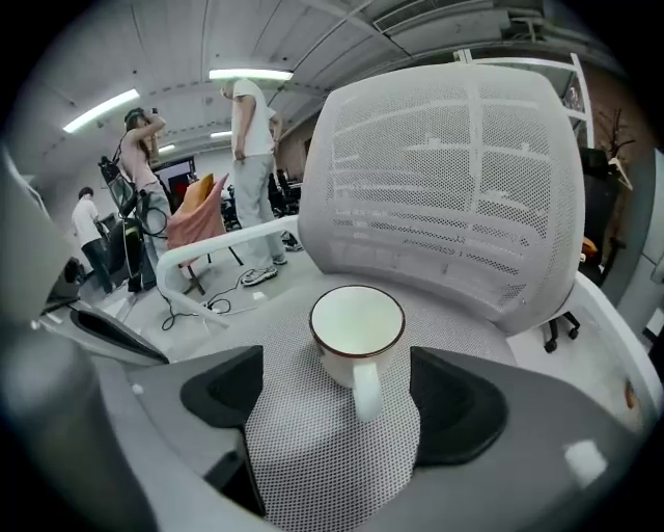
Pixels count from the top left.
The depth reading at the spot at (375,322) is 113 mm.
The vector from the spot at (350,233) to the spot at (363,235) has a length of 26 mm.
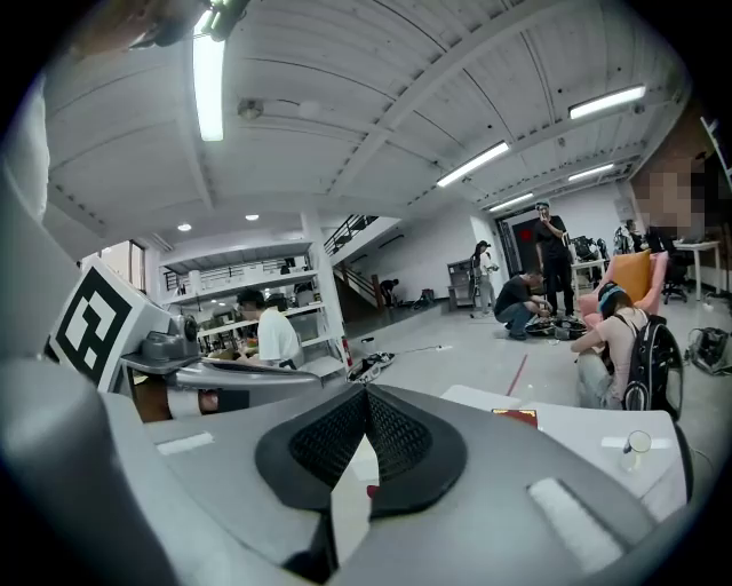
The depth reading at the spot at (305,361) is 2415 mm.
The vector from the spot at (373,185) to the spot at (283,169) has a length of 1554 mm.
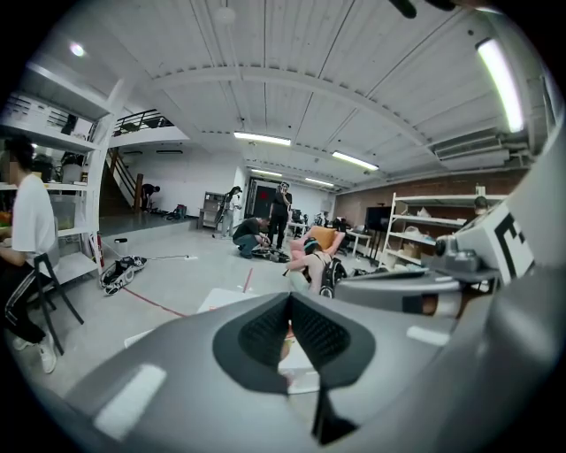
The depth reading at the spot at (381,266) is 2767 mm.
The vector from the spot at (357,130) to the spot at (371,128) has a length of 275 mm.
